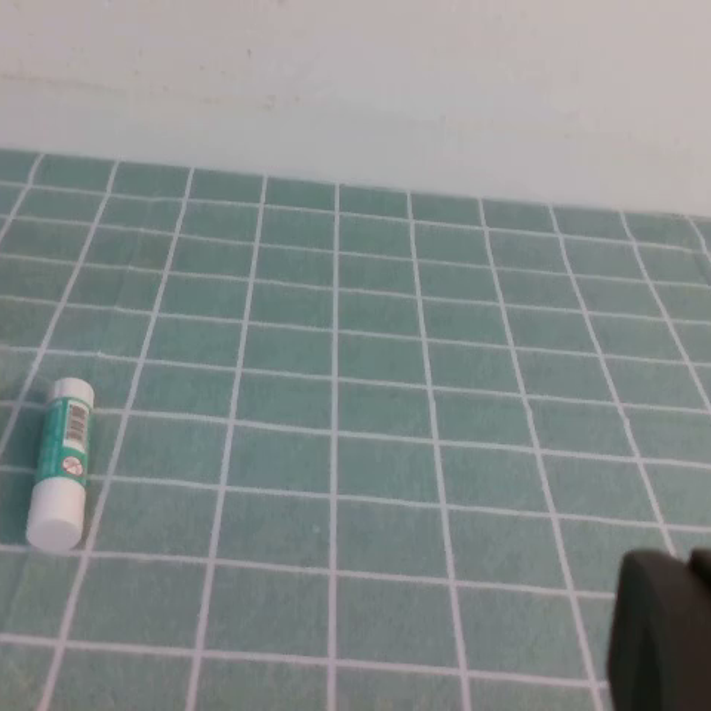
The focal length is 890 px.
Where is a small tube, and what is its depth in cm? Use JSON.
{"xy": [58, 495], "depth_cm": 33.7}
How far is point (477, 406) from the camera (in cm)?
43.6
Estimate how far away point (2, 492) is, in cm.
35.6
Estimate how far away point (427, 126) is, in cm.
57.1
